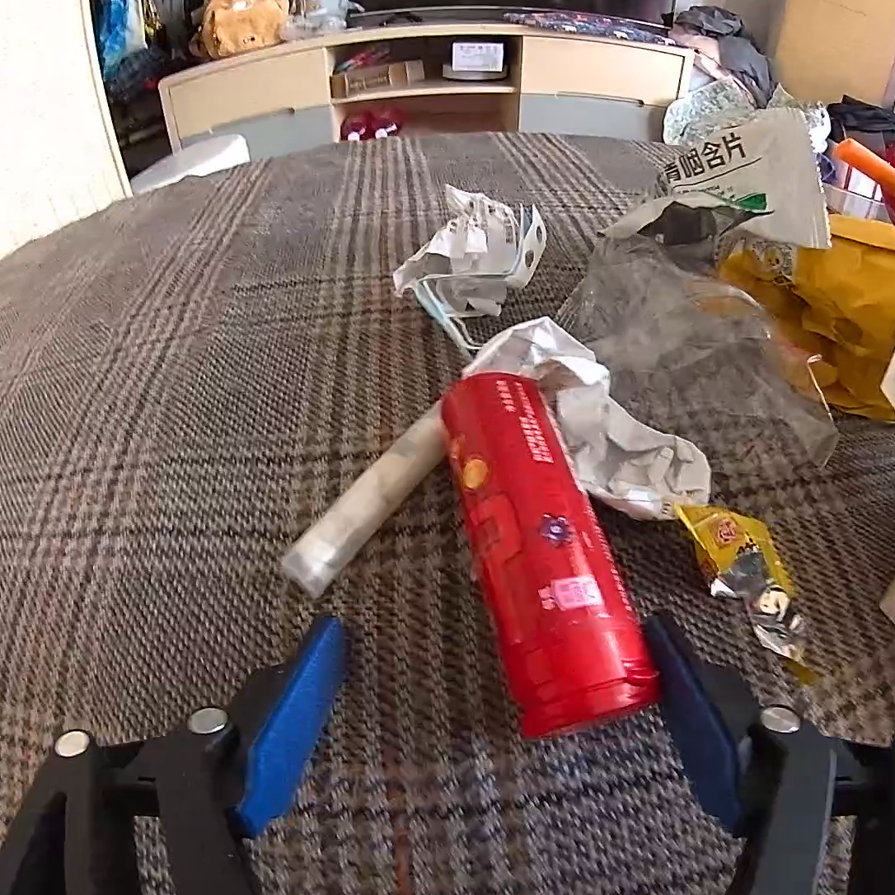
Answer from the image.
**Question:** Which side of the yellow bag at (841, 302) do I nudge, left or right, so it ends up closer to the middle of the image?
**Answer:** right

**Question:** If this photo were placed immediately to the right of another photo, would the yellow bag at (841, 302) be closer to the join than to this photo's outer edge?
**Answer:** no

